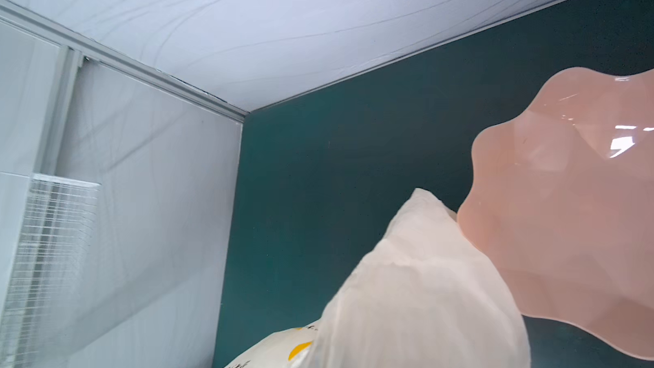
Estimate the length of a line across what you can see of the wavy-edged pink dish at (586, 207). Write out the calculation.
Physical size: about 24.0 cm
Opposite edges: (583, 68), (583, 329)
Size in the image = 329 - 68 = 261 px
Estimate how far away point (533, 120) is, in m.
0.313
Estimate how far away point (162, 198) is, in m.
0.684
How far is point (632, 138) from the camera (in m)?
0.282
